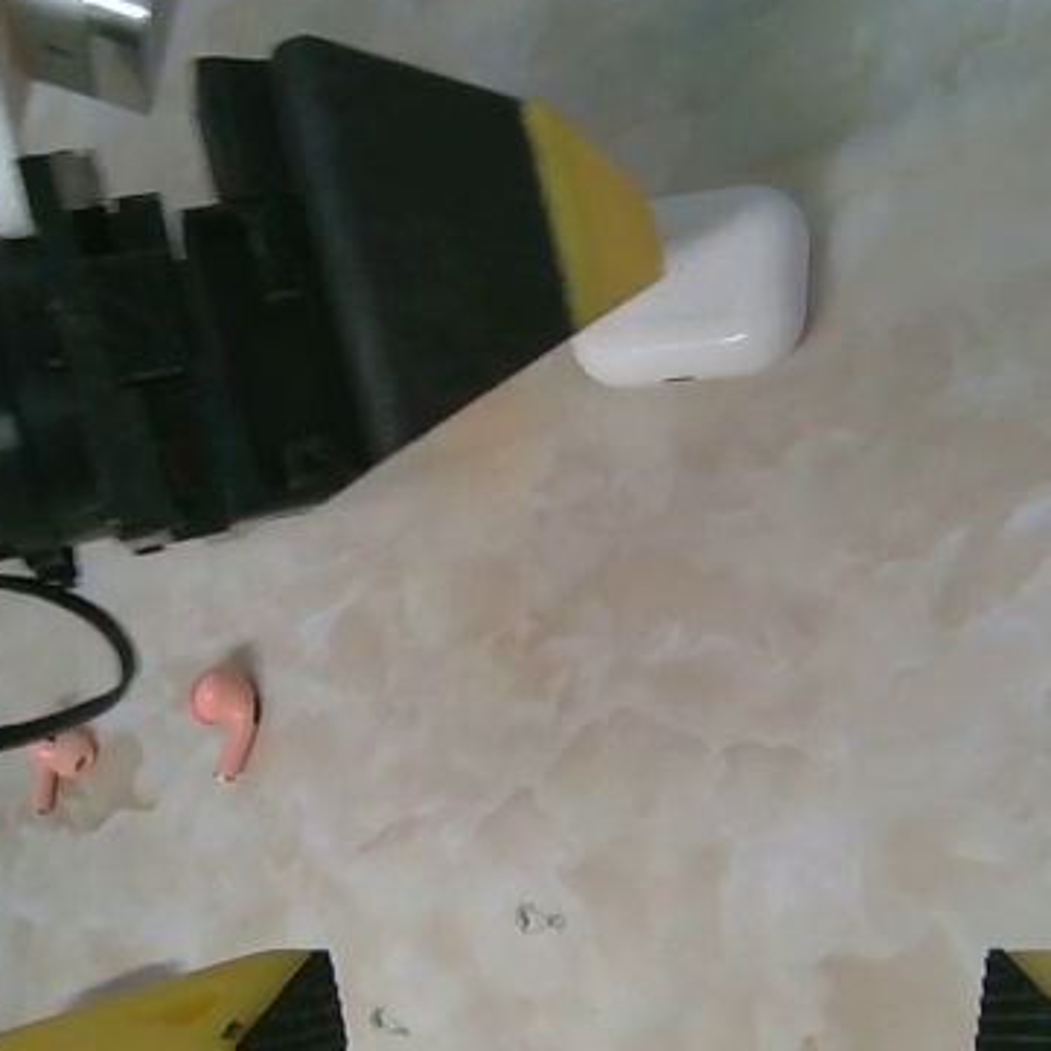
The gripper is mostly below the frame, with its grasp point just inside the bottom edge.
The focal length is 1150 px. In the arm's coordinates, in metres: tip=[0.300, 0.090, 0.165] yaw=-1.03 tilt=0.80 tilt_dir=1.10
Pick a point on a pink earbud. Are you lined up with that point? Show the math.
Pink earbud: at (225, 700)
Going straight down, the gripper lands at: (1027, 888)
Error right in the picture ≈ -0.213 m
Error up in the picture ≈ 0.046 m
Picture right, in the arm's axes = (cos(yaw), sin(yaw)) = (cos(-1.03), sin(-1.03)) = (0.515, -0.857)
Picture up, in the arm's axes = (-sin(yaw), cos(yaw)) = (0.857, 0.515)
Move = error right × picture right + error up × picture up = -0.213 × (0.515, -0.857) + 0.046 × (0.857, 0.515) = (-0.070, 0.206) m
New position = tip + move = (0.300, 0.090) + (-0.070, 0.206) = (0.230, 0.296) m
Length of the move = √((-0.070)² + 0.206²) = 0.218 m
Lined up (within 0.02 m)? 0.218 ≥ 0.02, so no
